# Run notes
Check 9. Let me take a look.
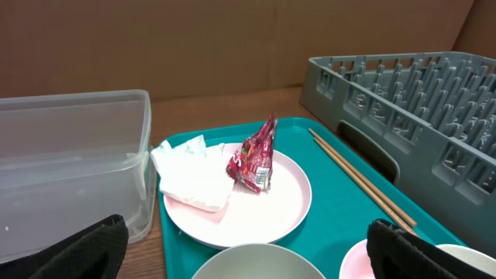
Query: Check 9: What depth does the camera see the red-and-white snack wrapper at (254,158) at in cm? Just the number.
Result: 35.6
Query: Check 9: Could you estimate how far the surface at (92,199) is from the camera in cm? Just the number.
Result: 22.9
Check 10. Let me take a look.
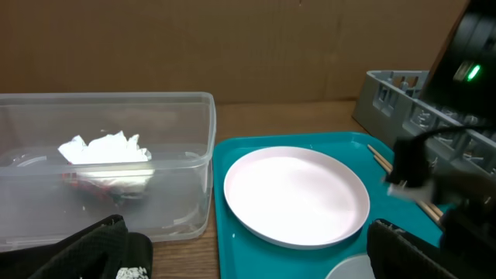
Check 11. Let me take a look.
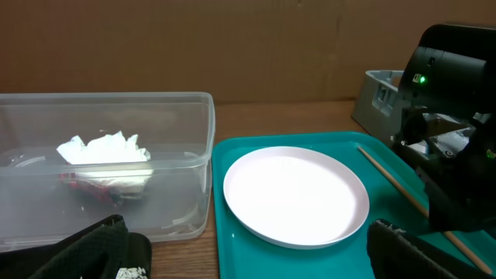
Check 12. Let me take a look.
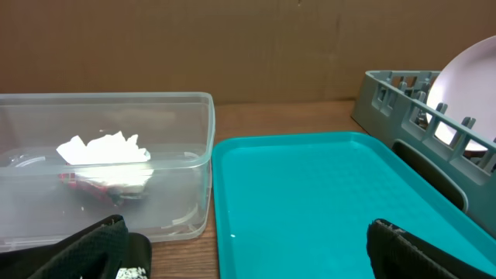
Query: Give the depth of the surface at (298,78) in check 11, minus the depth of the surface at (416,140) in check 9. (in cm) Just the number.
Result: 27.3
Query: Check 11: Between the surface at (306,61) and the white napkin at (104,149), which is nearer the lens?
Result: white napkin at (104,149)
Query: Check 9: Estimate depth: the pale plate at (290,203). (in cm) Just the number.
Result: 31.8
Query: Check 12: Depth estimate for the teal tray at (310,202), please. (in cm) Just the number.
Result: 33.6
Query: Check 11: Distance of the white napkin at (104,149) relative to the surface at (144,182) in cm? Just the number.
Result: 13.0
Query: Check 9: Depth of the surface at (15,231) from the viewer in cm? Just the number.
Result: 22.3
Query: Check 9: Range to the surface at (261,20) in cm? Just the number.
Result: 57.1
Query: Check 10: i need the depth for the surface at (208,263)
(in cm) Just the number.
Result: 25.7
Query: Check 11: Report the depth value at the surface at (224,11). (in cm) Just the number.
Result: 51.4
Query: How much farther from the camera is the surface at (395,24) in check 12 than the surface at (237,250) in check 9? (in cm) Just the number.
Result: 35.8
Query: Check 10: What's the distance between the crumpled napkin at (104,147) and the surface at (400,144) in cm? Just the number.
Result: 33.9
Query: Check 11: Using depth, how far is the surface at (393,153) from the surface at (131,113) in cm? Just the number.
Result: 42.6
